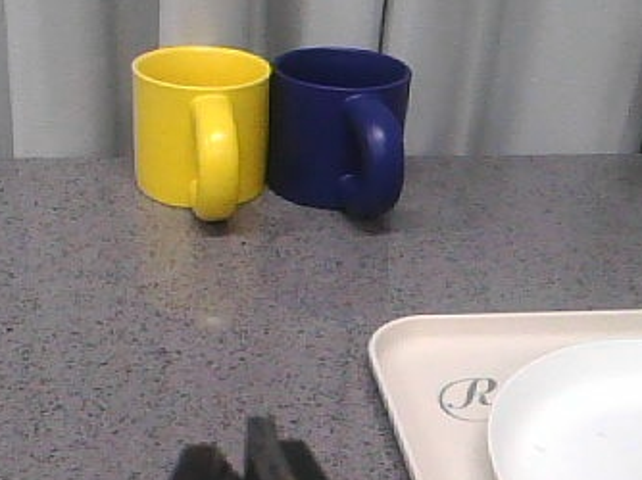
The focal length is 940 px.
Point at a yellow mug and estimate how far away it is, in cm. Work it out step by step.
Pixel: (197, 95)
Opposite edges: (135, 133), (266, 133)
Apparent size = 266 - 135 = 131 px
True size: about 8.3 cm
Depth = focal length * true size / apparent size = 940 * 8.3 / 131 = 59.6 cm
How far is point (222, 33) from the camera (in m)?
0.633
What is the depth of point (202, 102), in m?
0.557
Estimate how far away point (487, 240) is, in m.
0.574
